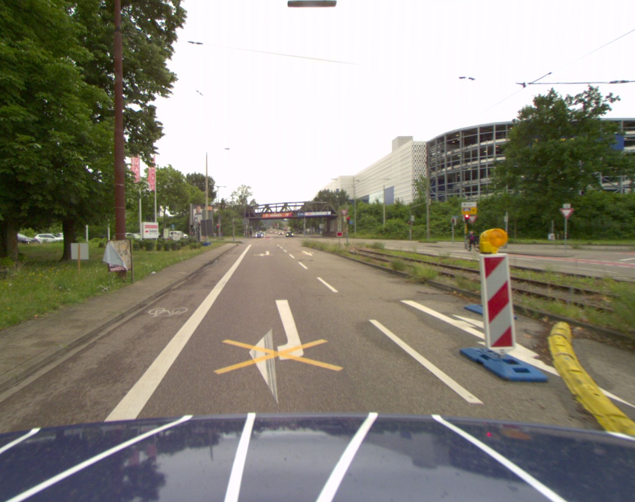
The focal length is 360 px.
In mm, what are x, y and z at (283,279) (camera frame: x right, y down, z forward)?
(-1288, 963, 12212)

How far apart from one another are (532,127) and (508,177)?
778 centimetres

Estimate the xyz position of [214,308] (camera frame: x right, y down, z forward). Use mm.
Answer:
(-2371, 1291, 7834)

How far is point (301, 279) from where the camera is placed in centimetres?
1238

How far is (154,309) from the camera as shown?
7.60 metres

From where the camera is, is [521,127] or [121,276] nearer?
[121,276]

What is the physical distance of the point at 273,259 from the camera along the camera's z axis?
67.4ft

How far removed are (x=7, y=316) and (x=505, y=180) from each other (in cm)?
6479

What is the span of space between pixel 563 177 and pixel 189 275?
202ft

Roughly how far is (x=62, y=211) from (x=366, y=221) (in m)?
64.4

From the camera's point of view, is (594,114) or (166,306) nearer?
(166,306)

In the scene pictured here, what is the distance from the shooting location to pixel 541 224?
62.9m

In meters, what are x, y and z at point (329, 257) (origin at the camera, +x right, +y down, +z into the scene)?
(0.42, 0.37, 21.77)

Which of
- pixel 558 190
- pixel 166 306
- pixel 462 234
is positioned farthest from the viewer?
pixel 462 234

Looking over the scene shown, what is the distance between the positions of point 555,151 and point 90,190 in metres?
57.9

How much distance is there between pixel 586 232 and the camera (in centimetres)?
5859

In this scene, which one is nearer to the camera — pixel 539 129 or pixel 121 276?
pixel 121 276

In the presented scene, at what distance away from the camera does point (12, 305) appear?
19.8ft

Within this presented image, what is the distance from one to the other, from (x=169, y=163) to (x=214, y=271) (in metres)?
53.2

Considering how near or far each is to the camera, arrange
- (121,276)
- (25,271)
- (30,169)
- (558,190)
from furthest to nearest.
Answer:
1. (558,190)
2. (25,271)
3. (30,169)
4. (121,276)

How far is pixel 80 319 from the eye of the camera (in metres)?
6.13

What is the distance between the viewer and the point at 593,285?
12.3m

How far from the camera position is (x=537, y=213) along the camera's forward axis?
65439 mm
